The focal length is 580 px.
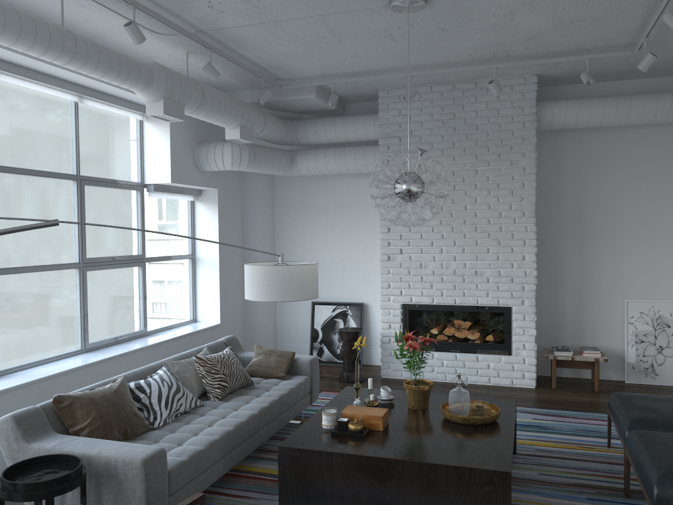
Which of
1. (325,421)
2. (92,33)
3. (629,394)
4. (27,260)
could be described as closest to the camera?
(325,421)

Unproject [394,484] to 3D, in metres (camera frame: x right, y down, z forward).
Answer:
(0.32, 1.27, 3.19)

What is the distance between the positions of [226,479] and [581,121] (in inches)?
188

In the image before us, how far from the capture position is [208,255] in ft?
22.5

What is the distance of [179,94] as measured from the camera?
15.5ft

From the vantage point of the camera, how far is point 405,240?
21.0ft

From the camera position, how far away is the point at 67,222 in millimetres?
2663

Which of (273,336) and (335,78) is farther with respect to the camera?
(273,336)

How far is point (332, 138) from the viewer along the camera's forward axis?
6797mm

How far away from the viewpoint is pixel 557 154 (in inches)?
254

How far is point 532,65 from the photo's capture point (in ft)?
18.4

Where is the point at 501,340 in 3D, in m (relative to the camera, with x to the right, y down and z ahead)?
(1.74, 0.93, 6.14)

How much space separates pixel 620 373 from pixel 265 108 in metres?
4.93

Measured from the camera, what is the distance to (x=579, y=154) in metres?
6.37

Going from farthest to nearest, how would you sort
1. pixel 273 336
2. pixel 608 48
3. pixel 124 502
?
pixel 273 336, pixel 608 48, pixel 124 502

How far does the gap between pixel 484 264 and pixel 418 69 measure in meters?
2.11

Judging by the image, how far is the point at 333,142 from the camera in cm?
686

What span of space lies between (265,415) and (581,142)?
4.53m

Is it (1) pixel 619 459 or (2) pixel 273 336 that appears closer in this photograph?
(1) pixel 619 459

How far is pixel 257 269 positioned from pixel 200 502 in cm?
121

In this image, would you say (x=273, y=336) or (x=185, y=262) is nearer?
(x=273, y=336)

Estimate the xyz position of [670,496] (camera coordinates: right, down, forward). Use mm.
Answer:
(1574, 1152, 2750)

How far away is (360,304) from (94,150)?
67.1 feet
